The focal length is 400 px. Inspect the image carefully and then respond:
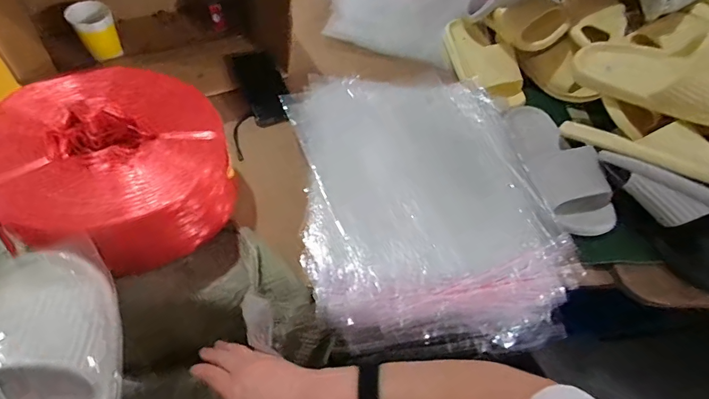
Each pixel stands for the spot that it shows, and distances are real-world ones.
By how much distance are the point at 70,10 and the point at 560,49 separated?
87.3cm

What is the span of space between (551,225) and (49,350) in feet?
1.94

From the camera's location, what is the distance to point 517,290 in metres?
0.52

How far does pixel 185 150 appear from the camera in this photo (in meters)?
0.51

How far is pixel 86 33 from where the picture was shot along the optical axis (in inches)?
27.23

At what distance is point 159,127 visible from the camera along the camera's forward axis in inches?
20.02

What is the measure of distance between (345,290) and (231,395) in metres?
0.17

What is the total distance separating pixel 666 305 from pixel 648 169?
0.631 ft

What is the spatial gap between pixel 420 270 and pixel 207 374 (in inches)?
10.98

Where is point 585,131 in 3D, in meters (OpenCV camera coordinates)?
(0.363, -0.106, 0.628)

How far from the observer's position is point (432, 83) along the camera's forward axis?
75.1cm

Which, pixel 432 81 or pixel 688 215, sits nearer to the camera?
pixel 688 215

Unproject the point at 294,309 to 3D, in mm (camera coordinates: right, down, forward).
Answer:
(-78, 141, 514)

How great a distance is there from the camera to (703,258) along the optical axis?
568mm

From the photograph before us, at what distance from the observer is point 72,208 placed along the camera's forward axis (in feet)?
1.39

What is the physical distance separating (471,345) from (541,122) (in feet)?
1.39

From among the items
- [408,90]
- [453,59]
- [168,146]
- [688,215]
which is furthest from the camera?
[453,59]

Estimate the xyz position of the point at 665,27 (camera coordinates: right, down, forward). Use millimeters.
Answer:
(529, -291, 679)

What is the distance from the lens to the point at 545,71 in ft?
2.57

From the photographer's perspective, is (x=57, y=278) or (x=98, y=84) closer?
(x=57, y=278)

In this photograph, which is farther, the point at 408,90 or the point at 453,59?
the point at 453,59

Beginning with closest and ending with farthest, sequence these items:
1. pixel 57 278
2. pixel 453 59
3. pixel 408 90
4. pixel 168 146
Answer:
pixel 57 278 → pixel 168 146 → pixel 408 90 → pixel 453 59

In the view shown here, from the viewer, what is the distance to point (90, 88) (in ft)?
1.69
